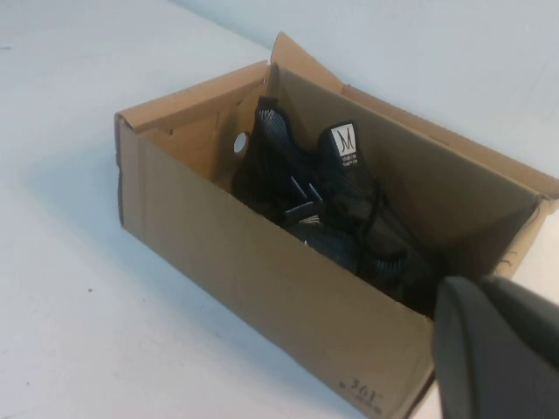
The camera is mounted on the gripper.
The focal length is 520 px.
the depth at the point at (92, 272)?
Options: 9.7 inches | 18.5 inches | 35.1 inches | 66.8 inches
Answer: 18.5 inches
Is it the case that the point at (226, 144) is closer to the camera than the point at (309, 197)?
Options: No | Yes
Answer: No
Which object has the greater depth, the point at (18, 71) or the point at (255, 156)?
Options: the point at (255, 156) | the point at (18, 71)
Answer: the point at (18, 71)
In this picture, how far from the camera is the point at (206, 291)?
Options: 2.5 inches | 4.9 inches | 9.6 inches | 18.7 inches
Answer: 18.7 inches
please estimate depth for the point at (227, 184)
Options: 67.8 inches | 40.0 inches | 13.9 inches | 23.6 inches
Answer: 23.6 inches
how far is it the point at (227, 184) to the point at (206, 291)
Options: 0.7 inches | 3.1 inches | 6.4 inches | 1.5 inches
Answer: 6.4 inches
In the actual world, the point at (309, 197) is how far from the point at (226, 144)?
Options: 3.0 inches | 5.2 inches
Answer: 5.2 inches
